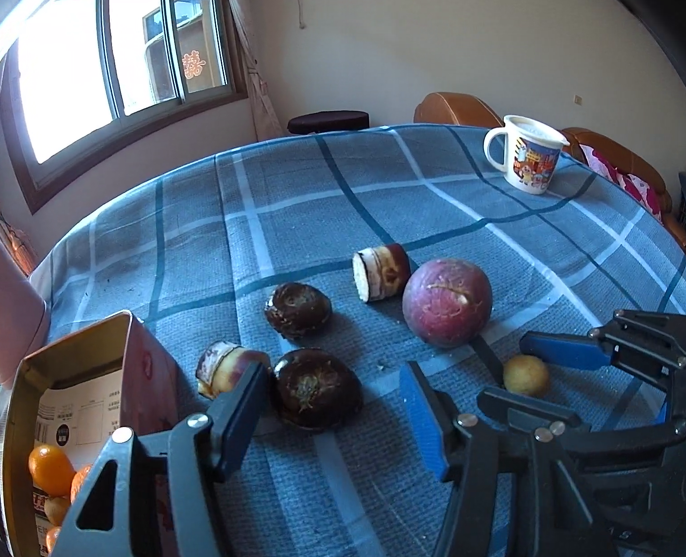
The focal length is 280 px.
the point at (x=524, y=278) distance from the purple passion fruit near (x=446, y=301): 0.118m
more distant of the point at (x=424, y=108) / the purple passion fruit near (x=446, y=301): the point at (x=424, y=108)
the point at (x=424, y=519) distance from viewpoint: 0.080m
sensor-to-point at (x=346, y=107) distance: 2.018m
